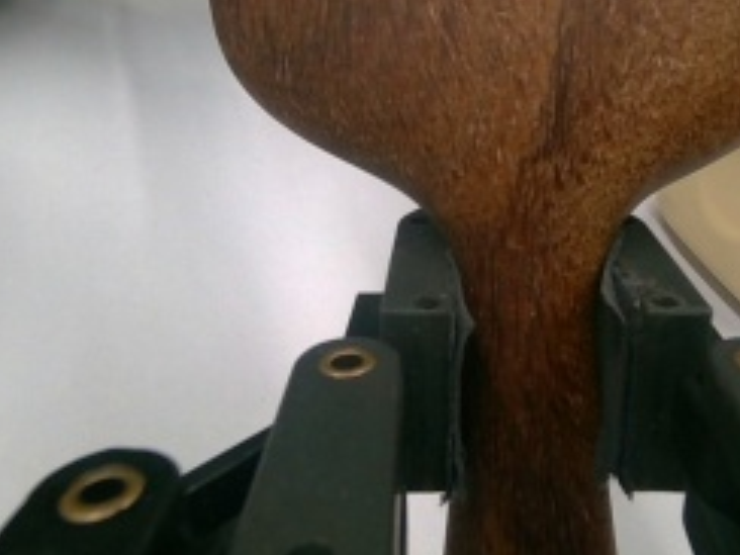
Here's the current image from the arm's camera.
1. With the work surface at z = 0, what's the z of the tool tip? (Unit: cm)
8.6
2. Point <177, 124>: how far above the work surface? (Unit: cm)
0.0
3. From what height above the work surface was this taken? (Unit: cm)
16.8
